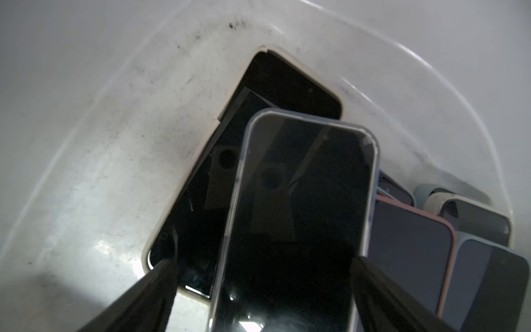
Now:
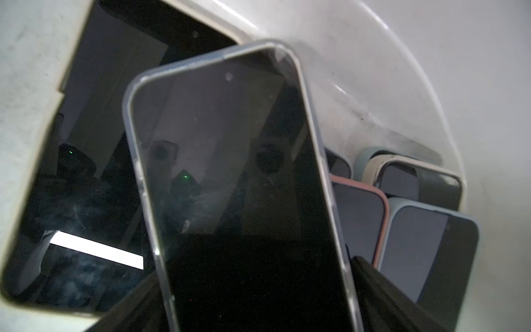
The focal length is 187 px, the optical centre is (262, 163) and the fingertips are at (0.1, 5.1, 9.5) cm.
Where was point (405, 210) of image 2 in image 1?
[469, 242]
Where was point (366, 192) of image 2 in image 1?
[437, 223]
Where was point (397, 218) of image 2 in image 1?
[462, 248]
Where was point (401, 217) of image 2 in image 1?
[466, 248]
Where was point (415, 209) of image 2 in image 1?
[477, 243]
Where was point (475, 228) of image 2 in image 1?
[526, 265]
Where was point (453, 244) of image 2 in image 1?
[506, 276]
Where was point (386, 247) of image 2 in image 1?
[452, 272]
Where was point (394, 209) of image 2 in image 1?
[460, 240]
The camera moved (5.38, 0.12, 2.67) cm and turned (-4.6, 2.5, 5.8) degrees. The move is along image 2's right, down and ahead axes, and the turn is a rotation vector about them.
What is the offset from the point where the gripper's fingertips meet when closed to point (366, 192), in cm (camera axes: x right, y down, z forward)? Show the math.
In image 1: (437, 223)
Lens distortion: small
With the camera's turn undone = (437, 223) rotated by (4.6, -2.5, -5.8) degrees = (423, 188)
Shift in x = 423 - 366 = 57 px
Pixels from centre = 423 - 262 = 161 px
Depth = (focal length * move right - pixels from centre * move ahead) / shift = (187 * 5.38 - 161 * 2.67) / 57 = (1006.06 - 429.87) / 57 = 576.19 / 57 = 10.1 cm
Right of the camera: about 5.6 cm
Down from the camera: about 1.4 cm
From the fingertips = (right, down, depth) - fingertips = (5.6, 1.4, 10.1) - (0.1, 5.1, 9.5) = (5.5, -3.7, 0.6) cm
Between the fingers? no
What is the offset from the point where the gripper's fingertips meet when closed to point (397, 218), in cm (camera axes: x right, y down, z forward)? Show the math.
In image 1: (462, 248)
Lens distortion: small
With the camera's turn undone = (462, 248) rotated by (4.6, -2.5, -5.8) degrees = (446, 209)
Shift in x = 446 - 397 = 49 px
Pixels from centre = 446 - 262 = 184 px
Depth = (focal length * move right - pixels from centre * move ahead) / shift = (187 * 5.38 - 184 * 2.67) / 49 = (1006.06 - 491.28) / 49 = 514.78 / 49 = 10.5 cm
Right of the camera: about 7.6 cm
Down from the camera: about 2.9 cm
From the fingertips = (right, down, depth) - fingertips = (7.6, 2.9, 10.5) - (0.1, 5.1, 9.5) = (7.5, -2.2, 1.0) cm
Between the fingers? no
